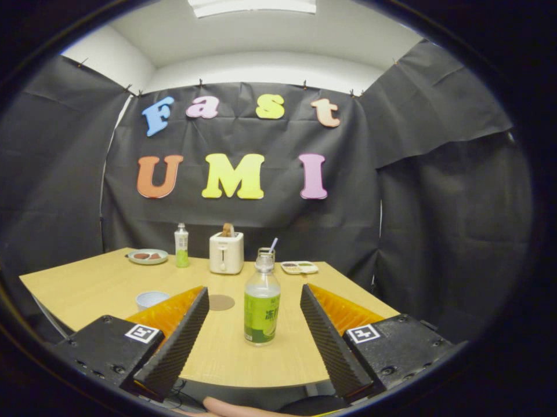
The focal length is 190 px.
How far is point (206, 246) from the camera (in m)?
0.990
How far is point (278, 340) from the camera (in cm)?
28.1
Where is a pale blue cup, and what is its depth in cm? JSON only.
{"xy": [150, 299], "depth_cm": 28.5}
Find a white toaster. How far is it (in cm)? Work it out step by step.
Position in the image: (226, 252)
Endpoints: (209, 253), (243, 253)
Size in the image = 243 - 209 = 34 px
Actual size ≈ 13.3 cm
Distance = focal length × actual size / size in the image = 190 × 13.3 / 34 = 74.3 cm
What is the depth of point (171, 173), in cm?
100.9
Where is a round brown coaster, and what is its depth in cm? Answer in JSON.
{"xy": [222, 302], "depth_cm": 45.1}
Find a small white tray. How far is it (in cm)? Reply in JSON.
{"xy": [300, 266], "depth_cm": 77.5}
